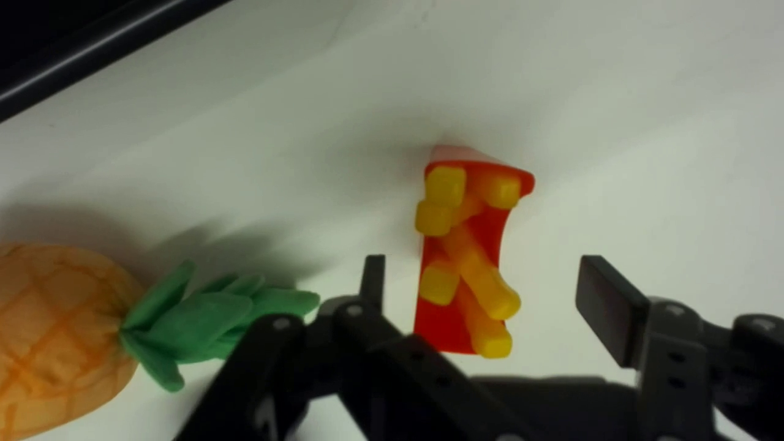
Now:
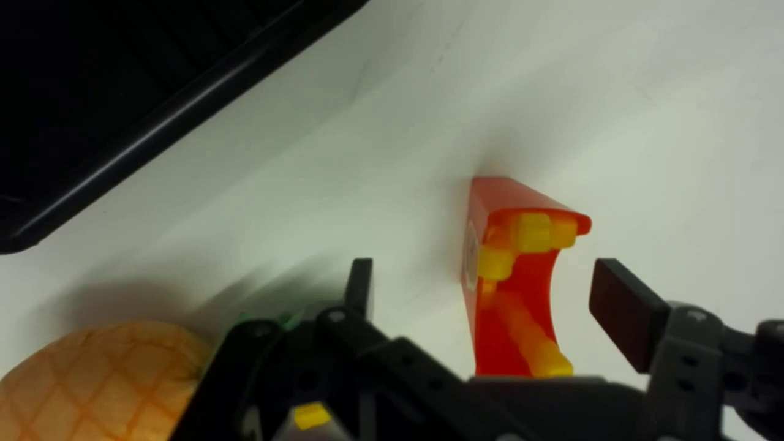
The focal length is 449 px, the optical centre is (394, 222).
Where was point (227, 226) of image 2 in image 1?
[180, 164]
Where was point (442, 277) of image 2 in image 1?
[397, 248]
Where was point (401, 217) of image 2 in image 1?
[361, 179]
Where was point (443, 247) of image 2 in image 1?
[400, 217]
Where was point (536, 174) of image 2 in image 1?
[501, 148]
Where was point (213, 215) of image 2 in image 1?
[166, 151]
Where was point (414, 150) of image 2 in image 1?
[381, 110]
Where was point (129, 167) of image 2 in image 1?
[79, 79]
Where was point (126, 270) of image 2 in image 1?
[68, 197]
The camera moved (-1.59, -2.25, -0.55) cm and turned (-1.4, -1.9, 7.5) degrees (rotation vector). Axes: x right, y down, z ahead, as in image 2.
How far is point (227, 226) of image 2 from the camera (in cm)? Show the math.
Same point in image 1: (180, 164)
Lens distortion: small
Without the rotation = (180, 164) rotated by (1.4, 1.9, -7.5) degrees = (191, 181)
Parallax in y = 181 - 226 = -45 px
Pixels from centre = 181 - 222 = -41 px
Depth = (focal length × move down - pixels from centre × move ahead) / parallax = (449 × (-2.25) - (-41) × (-0.55)) / (-45) = (-1010.25 - 22.55) / (-45) = -1032.8 / (-45) = 23.0 cm
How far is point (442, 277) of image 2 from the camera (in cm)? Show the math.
Same point in image 1: (397, 248)
Lens distortion: small
Without the rotation = (397, 248) rotated by (1.4, 1.9, -7.5) degrees = (414, 235)
Parallax in y = 235 - 277 = -42 px
Pixels from centre = 235 - 222 = 13 px
Depth = (focal length × move down - pixels from centre × move ahead) / parallax = (449 × (-2.25) - 13 × (-0.55)) / (-42) = (-1010.25 - (-7.15)) / (-42) = -1003.1 / (-42) = 23.9 cm
